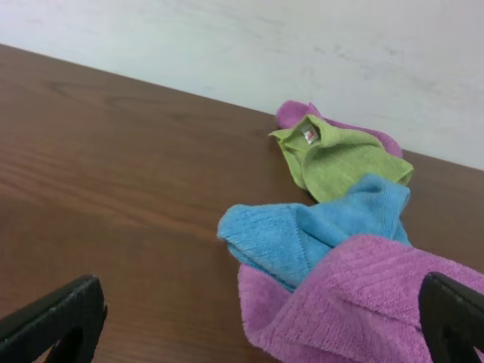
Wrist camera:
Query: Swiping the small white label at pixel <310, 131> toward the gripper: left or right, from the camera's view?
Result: left
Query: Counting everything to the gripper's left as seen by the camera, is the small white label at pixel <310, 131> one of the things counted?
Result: no
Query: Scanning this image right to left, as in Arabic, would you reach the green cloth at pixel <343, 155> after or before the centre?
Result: before
